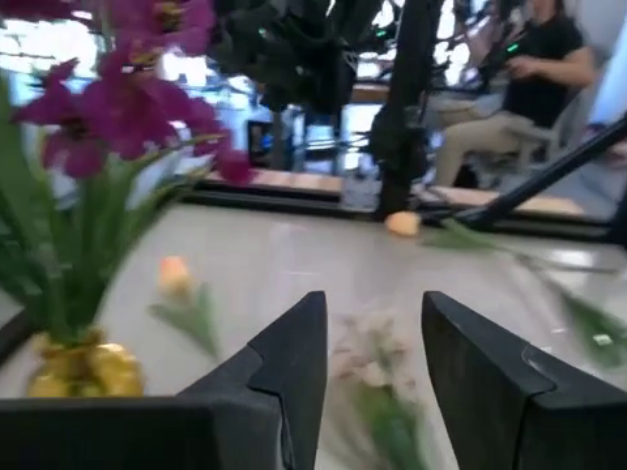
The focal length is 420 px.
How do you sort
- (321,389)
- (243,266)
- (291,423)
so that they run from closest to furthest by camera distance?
(291,423), (321,389), (243,266)

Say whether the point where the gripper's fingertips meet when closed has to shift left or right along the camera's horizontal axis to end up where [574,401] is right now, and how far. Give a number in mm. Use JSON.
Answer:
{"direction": "right", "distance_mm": 19}

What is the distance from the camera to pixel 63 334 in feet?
0.745

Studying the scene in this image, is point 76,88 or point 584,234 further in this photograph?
point 584,234

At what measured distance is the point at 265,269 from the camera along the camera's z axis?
0.552 meters

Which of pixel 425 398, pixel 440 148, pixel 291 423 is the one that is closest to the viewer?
pixel 291 423

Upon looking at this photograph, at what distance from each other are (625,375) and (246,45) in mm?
466

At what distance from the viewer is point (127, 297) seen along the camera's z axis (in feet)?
1.600

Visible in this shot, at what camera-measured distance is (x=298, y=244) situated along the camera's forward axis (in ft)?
2.023

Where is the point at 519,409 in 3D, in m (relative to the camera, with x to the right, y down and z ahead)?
(0.030, 0.025, 0.059)

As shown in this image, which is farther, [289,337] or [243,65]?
[243,65]

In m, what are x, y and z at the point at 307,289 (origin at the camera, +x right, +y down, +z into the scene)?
(-0.006, 0.067, 0.522)

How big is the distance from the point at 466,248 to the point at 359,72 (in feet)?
1.048

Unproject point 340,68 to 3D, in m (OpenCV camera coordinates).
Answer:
(0.029, -0.178, 0.452)

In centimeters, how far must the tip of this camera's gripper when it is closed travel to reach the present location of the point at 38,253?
17.3

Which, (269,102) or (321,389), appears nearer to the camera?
(321,389)

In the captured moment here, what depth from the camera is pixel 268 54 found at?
0.398m

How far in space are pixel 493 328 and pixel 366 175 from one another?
0.726m

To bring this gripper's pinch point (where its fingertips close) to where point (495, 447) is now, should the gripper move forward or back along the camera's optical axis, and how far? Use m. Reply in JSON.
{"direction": "back", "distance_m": 0.043}

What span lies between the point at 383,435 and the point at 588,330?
290 mm

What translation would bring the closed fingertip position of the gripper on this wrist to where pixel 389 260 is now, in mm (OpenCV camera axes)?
(92, 16, 483)

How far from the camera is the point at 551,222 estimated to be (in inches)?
27.47

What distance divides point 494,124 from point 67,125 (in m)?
2.477

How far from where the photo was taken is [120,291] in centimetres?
49.7

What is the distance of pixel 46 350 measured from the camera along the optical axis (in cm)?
23.6

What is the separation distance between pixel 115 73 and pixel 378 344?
293 mm

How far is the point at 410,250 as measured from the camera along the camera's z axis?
0.622 metres
